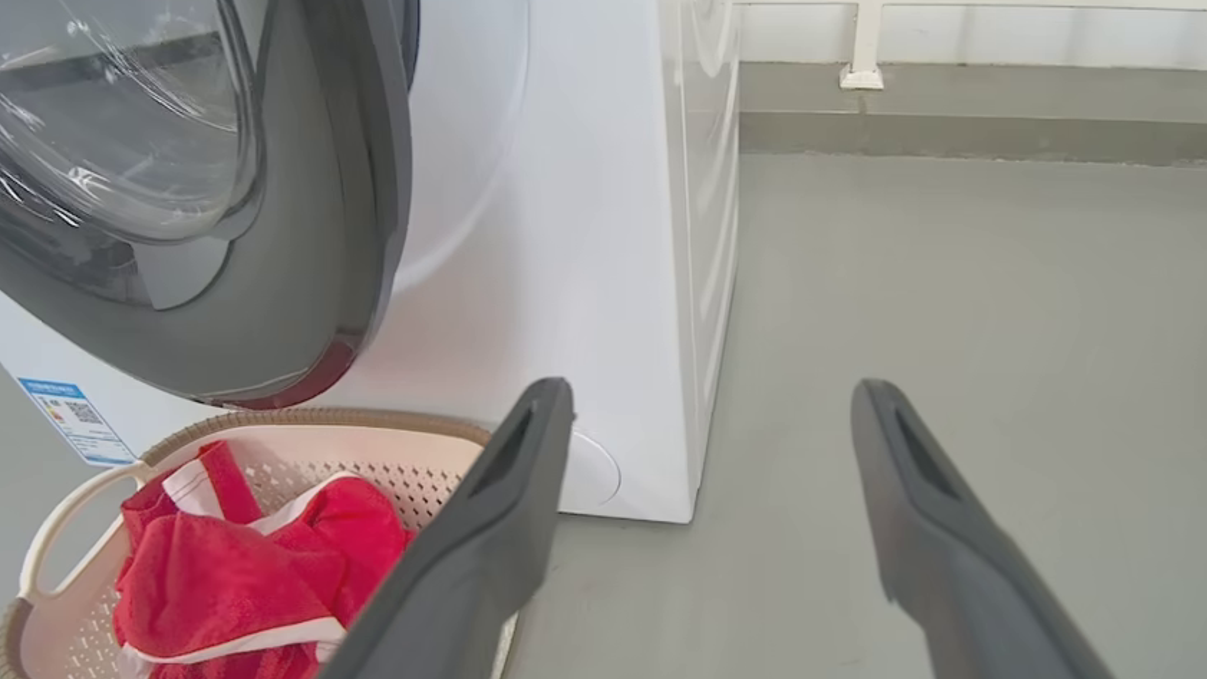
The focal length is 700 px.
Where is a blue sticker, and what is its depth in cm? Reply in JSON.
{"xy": [60, 398], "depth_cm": 61.8}
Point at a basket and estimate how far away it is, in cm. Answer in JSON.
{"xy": [411, 452], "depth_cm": 55.2}
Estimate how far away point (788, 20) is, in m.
1.283
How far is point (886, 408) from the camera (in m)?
0.101
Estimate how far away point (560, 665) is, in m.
0.534
